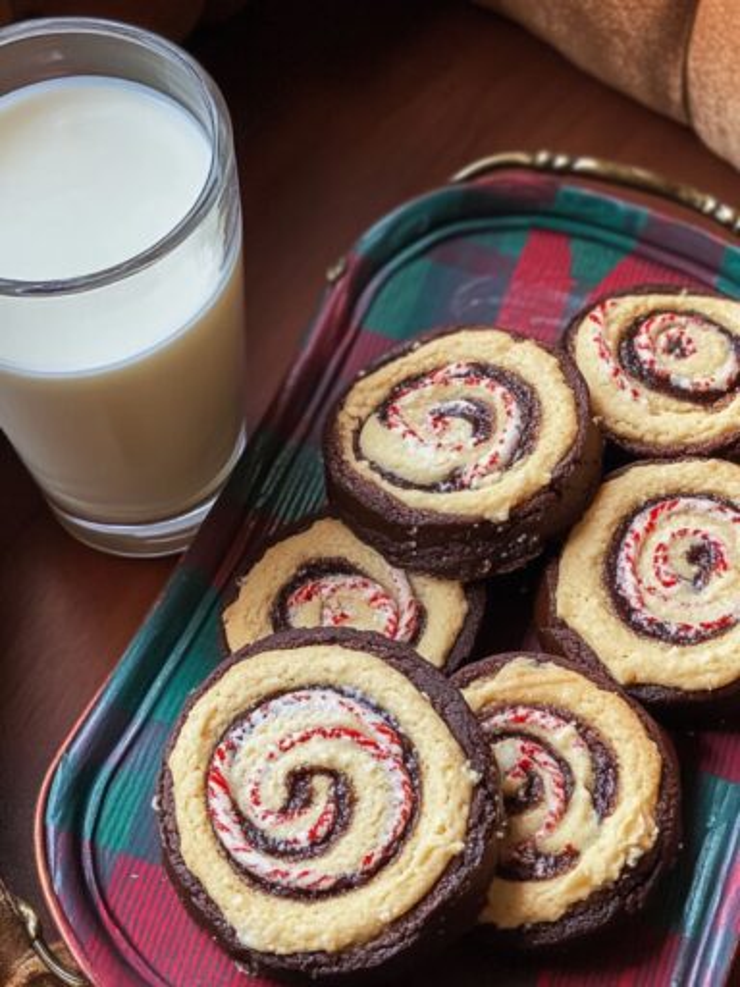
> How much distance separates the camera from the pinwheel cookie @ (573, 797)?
Around 47.7 cm
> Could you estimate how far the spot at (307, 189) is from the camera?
Around 61.5 cm
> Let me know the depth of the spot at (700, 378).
Around 52.4 cm
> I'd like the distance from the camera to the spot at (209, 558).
Around 53.1 cm
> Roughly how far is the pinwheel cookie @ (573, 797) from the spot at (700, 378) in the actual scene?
Around 10.6 cm
